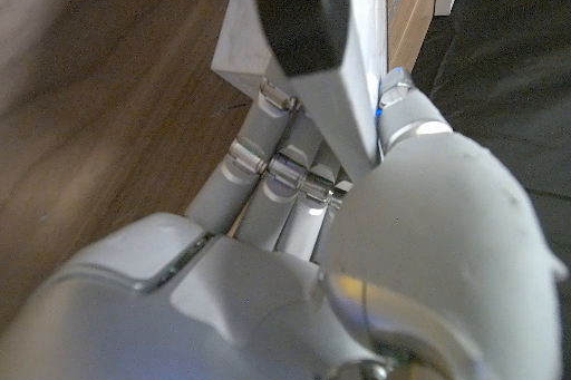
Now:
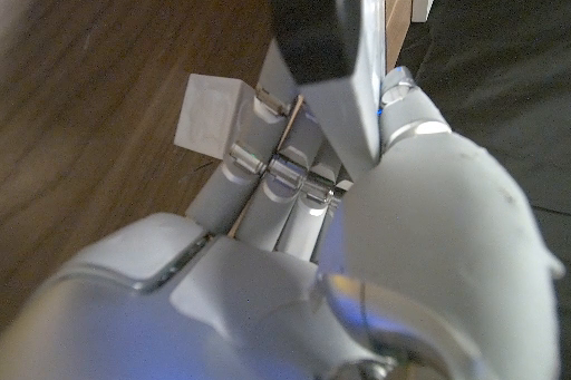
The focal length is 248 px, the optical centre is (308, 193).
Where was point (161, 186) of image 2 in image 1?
[191, 117]
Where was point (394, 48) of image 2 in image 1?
[414, 41]
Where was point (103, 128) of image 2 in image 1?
[136, 29]
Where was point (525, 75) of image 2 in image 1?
[559, 63]
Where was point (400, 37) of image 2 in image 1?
[422, 30]
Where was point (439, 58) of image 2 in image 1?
[465, 48]
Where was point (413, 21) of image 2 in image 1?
[435, 14]
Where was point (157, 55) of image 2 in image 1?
out of view
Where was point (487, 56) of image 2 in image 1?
[517, 45]
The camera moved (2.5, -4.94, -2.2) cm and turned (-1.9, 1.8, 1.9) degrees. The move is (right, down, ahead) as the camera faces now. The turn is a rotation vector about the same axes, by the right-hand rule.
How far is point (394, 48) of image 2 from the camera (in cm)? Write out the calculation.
Match in image 1: (414, 41)
Lens distortion: small, but non-square pixels can throw off triangulation
Depth by eye ≈ 69.3 cm
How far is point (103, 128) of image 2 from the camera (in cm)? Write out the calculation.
Match in image 1: (136, 29)
Lens distortion: small, but non-square pixels can throw off triangulation
Depth by eye ≈ 15.6 cm
